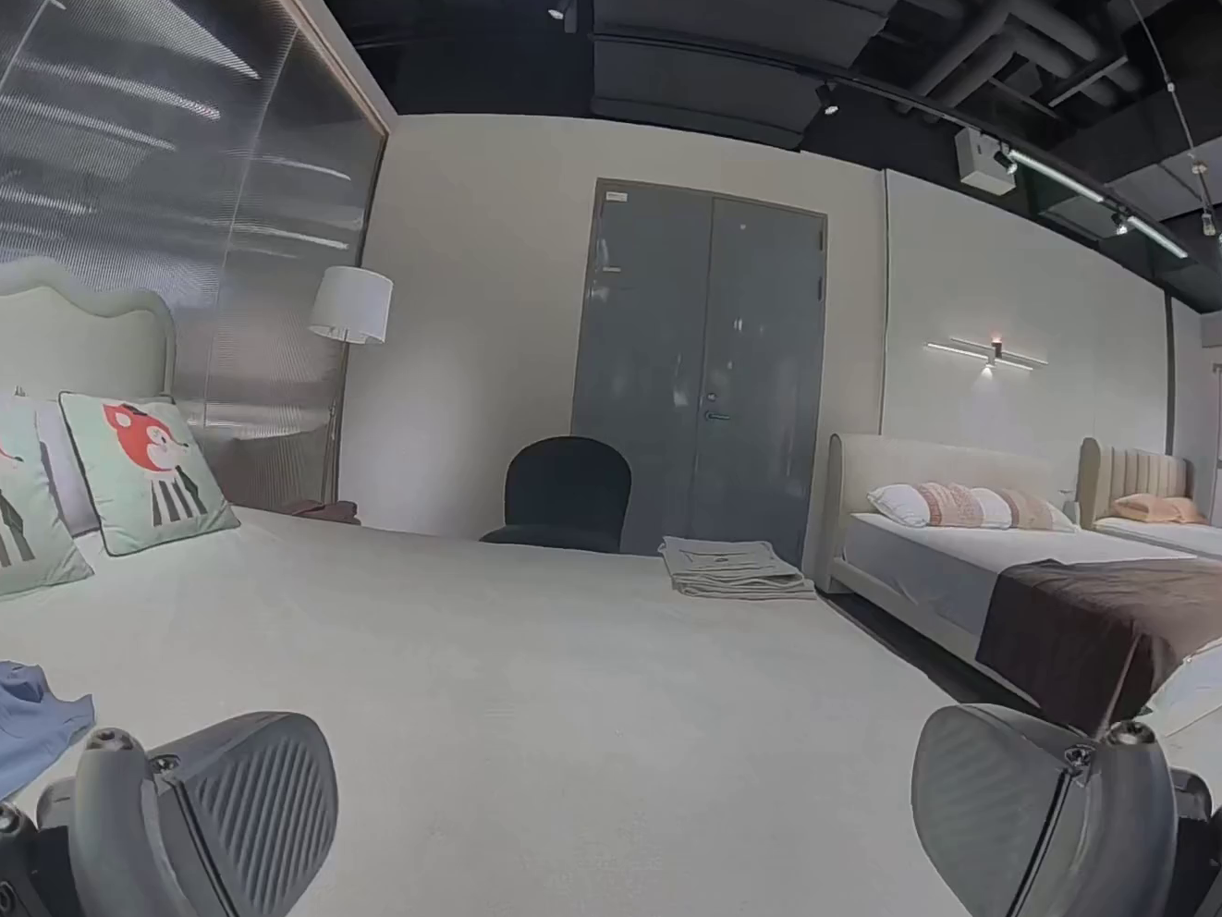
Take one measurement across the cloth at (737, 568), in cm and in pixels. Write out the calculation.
Physical size: about 29.7 cm
Opposite edges: (666, 565), (800, 572)
Size in pixels = sqrt((800 - 666)^2 + (572 - 565)^2) = 134 px
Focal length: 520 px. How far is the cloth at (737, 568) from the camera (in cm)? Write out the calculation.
Distance = focal length * physical size / size in pixels = 520 * 29.7 / 134 = 115.3 cm
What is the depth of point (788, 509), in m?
3.017
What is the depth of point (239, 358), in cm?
175.1
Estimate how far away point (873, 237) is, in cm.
296.2
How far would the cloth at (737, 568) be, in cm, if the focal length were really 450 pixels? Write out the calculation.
Distance = focal length * physical size / size in pixels = 450 * 29.7 / 134 = 99.7 cm
